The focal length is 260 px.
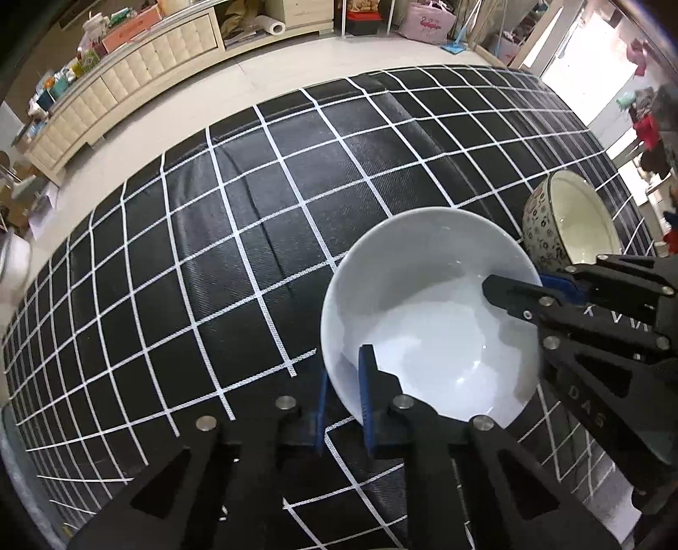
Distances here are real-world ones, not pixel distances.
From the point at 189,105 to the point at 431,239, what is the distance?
0.973 ft

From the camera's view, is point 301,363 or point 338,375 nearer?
point 338,375

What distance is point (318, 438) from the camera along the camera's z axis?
0.215 ft

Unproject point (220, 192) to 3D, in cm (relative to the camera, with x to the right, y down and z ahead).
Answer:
(-9.3, -7.0, 17.4)

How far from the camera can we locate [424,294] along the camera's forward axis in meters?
0.143

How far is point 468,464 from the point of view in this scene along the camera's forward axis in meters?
0.055

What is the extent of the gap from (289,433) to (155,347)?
0.466 feet

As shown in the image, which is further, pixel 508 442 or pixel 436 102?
pixel 436 102

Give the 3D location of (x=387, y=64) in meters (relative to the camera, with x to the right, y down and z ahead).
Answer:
(0.055, -0.268, 0.229)

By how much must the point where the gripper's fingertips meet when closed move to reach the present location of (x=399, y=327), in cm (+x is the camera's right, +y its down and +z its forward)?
(3.2, -1.0, 1.1)

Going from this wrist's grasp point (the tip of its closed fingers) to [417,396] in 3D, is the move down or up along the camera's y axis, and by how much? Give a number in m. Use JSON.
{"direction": "down", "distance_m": 0.029}

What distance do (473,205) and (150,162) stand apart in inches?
11.74

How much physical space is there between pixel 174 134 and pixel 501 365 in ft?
1.110

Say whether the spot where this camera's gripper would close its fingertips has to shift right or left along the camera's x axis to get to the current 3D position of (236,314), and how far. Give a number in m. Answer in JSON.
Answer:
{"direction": "left", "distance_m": 0.067}

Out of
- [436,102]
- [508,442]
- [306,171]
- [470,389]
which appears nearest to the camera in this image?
[508,442]

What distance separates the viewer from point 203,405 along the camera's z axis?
13.9cm

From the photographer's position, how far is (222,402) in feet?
0.462

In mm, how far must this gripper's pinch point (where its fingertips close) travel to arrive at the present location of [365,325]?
18

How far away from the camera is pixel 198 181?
176 mm

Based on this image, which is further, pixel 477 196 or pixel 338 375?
pixel 477 196

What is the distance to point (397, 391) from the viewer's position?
8.4 cm

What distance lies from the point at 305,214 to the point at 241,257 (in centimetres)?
5.2

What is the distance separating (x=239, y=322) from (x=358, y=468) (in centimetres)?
12.1

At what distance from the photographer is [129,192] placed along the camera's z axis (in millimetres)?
173

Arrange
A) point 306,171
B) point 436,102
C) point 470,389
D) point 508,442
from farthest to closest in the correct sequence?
point 436,102, point 306,171, point 470,389, point 508,442

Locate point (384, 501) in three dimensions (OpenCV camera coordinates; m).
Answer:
(0.028, 0.147, 0.127)

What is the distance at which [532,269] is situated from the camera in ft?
0.359
